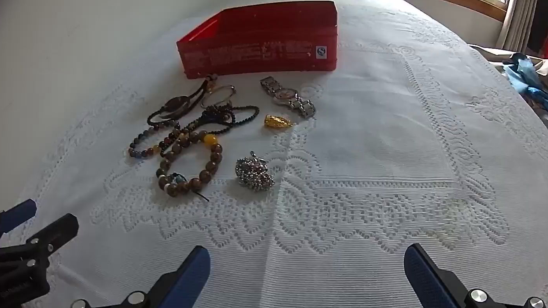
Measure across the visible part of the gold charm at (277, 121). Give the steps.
Actual size ≈ 3.0 cm
Opposite edges: (264, 120), (293, 124)
Apparent size = √((293 - 264)² + (124 - 120)²) = 29 px
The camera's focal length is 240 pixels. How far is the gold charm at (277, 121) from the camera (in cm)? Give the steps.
Distance = focal length · actual size / apparent size = 240 · 3.0 / 29 = 24.8 cm
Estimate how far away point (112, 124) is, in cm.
27.9
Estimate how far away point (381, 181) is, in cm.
19.1
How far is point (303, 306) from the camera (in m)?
0.133
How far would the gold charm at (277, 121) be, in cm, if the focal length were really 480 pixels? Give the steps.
Distance = focal length · actual size / apparent size = 480 · 3.0 / 29 = 49.7 cm
